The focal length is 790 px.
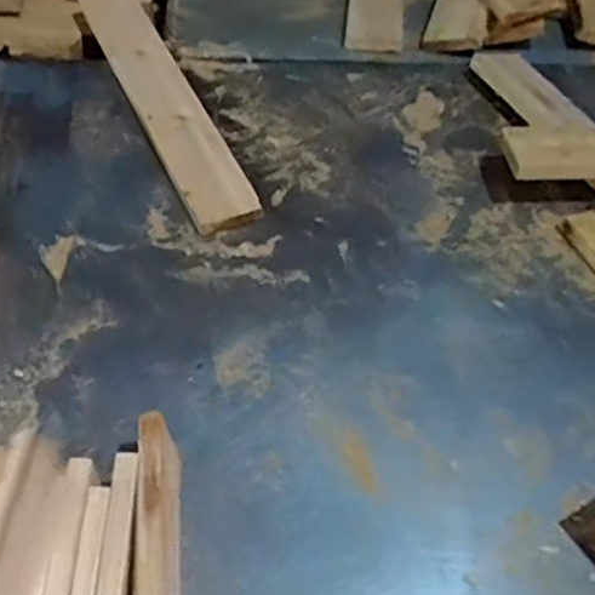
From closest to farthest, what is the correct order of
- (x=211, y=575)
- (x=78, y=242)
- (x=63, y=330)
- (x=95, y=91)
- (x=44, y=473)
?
(x=44, y=473) → (x=211, y=575) → (x=63, y=330) → (x=78, y=242) → (x=95, y=91)

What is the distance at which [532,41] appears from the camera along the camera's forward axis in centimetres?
124.4

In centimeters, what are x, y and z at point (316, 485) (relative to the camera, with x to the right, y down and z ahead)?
(1.7, 17.4, 72.7)

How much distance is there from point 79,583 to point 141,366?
278 mm

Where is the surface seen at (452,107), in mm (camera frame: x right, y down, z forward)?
(218, -268, 1137)

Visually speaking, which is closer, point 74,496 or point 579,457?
point 74,496

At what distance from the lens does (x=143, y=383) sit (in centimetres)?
80.3

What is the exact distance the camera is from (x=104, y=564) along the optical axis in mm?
587

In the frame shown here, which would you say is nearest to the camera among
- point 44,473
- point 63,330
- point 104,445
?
point 44,473

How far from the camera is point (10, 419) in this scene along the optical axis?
30.04 inches

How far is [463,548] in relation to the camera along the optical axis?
706mm

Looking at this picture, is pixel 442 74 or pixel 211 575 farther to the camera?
pixel 442 74

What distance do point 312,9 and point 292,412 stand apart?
2.370 ft

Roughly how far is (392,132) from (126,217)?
1.264 feet

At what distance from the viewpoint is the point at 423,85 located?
115.6cm

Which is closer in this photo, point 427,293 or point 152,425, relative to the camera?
point 152,425

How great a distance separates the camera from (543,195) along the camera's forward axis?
102.4 cm

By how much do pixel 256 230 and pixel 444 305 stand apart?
0.785ft

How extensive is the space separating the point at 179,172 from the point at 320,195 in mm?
181

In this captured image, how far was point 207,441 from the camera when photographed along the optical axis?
2.479ft

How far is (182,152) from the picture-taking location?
1016mm

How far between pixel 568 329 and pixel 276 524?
15.90 inches

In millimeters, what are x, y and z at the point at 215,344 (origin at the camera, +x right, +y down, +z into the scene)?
(-89, 51, 838)
